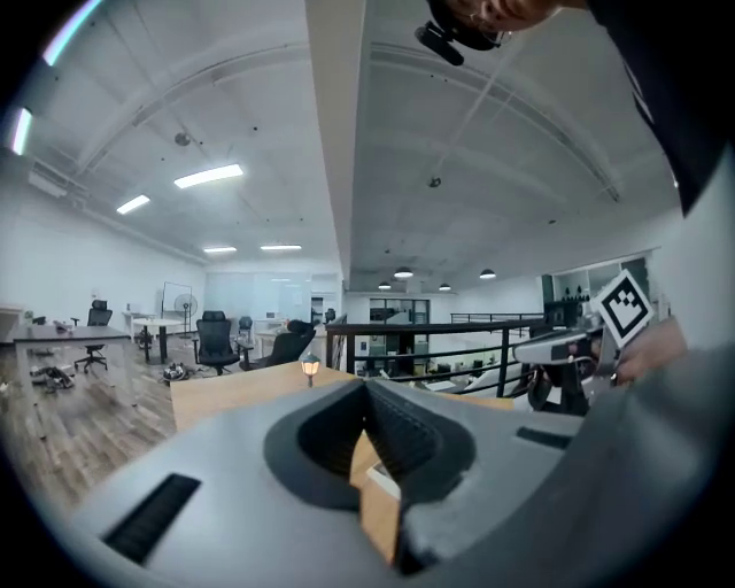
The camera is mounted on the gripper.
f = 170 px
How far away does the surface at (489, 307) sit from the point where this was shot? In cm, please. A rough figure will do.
622 centimeters
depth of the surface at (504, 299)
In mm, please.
5650 millimeters
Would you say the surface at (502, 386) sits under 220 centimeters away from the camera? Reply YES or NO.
YES
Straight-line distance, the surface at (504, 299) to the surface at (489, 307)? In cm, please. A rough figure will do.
72 centimeters
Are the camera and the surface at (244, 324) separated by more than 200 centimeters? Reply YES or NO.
YES
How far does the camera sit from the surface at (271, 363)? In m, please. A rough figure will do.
1.39 meters
